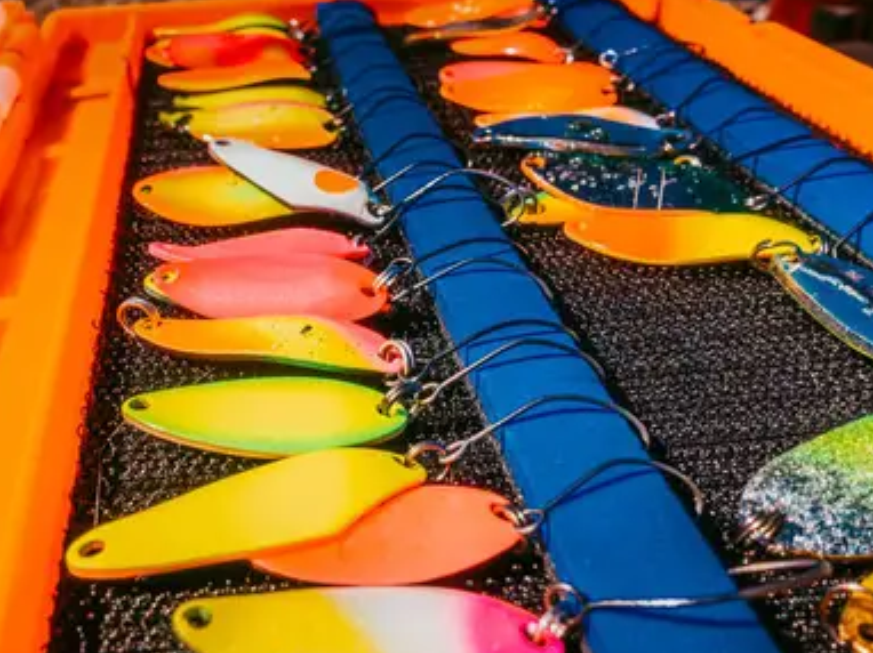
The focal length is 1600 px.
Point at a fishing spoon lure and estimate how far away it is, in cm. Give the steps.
Location: (410, 638)
Opposite edges: (195, 651), (826, 574)
Size in the image = √((826 - 195)² + (651 - 574)²) = 636 px
Physical size ≈ 5.6 cm
Distance = focal length × physical size / size in the image = 1600 × 5.6 / 636 = 14.1 cm
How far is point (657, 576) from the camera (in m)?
0.143
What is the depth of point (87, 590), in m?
0.151
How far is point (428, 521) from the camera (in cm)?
15.5
